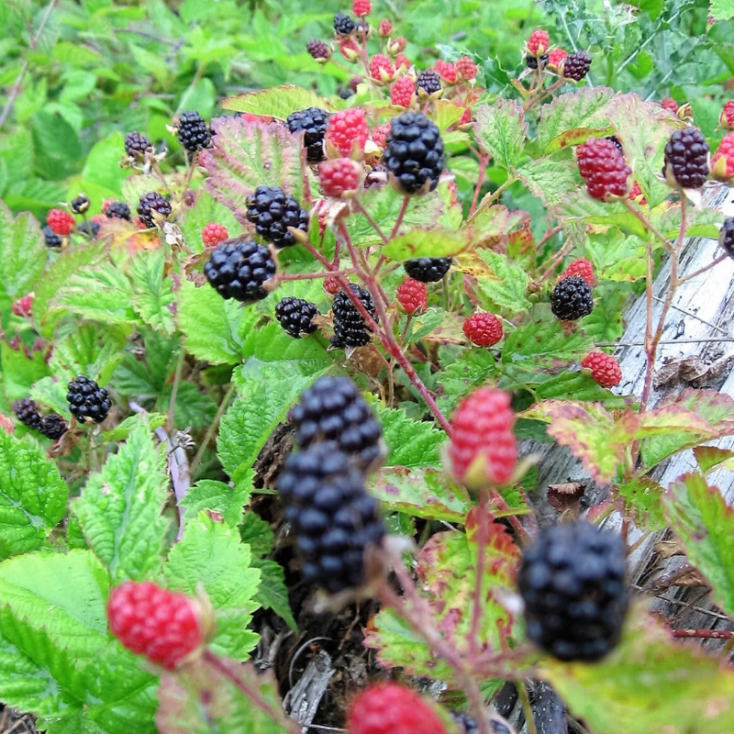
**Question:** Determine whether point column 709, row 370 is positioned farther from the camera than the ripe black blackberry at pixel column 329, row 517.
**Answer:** Yes.

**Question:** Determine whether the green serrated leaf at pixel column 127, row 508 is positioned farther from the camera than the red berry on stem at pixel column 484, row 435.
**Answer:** Yes.

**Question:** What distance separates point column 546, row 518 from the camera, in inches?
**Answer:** I'd estimate 12 inches.

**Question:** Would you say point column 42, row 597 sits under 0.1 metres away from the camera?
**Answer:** No.

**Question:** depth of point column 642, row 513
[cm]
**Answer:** I'd estimate 25 centimetres.

